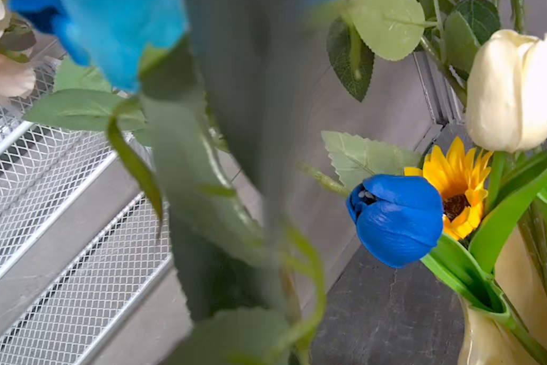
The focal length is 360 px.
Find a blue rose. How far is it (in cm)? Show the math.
Location: (395, 205)
Endpoints: (383, 175), (416, 260)
Span in the image = sqrt((416 - 383)**2 + (260 - 175)**2) = 91 px
Actual span ~ 3.7 cm
Distance from the camera = focal length * actual span / span in the image = 360 * 3.7 / 91 = 14.6 cm
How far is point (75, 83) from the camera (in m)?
0.162
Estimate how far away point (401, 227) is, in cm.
14.3
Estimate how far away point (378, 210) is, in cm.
14.1
